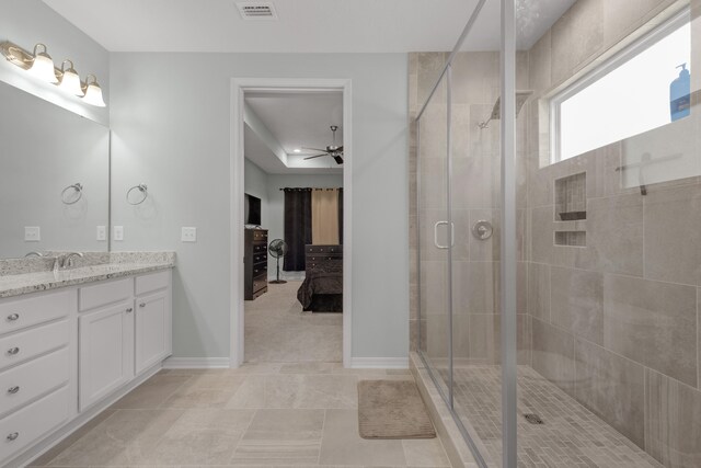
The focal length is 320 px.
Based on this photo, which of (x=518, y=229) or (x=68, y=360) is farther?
(x=68, y=360)

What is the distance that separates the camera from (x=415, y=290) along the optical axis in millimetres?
2602

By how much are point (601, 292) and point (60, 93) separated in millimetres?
3336

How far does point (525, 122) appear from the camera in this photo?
111 cm

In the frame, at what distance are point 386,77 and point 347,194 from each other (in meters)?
1.02

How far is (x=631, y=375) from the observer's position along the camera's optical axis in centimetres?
103

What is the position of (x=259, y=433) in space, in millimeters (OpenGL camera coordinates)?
(-503, -1097, -1767)

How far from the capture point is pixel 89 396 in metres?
1.79

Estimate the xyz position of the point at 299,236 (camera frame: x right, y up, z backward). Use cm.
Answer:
(-123, -5, -776)

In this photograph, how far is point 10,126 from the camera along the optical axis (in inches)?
74.9

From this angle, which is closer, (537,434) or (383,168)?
(537,434)

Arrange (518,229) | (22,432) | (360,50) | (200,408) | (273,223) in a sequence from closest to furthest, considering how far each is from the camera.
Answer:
(518,229)
(22,432)
(200,408)
(360,50)
(273,223)

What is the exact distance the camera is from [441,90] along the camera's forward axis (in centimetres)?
201

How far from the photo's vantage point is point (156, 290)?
2410 millimetres

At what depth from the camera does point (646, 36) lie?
0.93m

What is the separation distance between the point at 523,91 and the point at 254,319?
12.7 ft

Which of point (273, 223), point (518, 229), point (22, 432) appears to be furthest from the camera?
point (273, 223)

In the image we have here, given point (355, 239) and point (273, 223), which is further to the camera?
point (273, 223)

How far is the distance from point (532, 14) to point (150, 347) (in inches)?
114

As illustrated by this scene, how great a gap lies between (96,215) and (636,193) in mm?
3246

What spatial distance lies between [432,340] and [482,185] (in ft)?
4.09

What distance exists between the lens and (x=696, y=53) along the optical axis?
833mm

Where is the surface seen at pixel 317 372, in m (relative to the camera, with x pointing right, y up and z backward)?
(-0.26, -1.09, -2.53)
